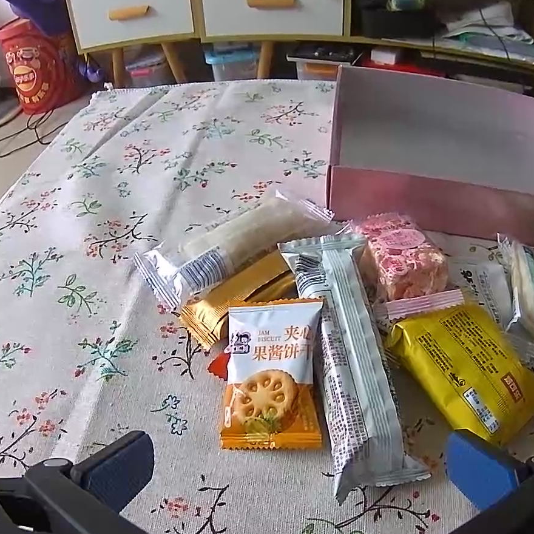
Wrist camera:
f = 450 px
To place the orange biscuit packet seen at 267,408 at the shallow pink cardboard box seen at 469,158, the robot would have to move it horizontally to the right in the image.
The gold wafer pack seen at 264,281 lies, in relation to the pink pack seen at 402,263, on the left side of it in the image.
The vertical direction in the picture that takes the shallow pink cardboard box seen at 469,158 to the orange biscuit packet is down.
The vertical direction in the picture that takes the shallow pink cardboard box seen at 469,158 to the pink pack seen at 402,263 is down.
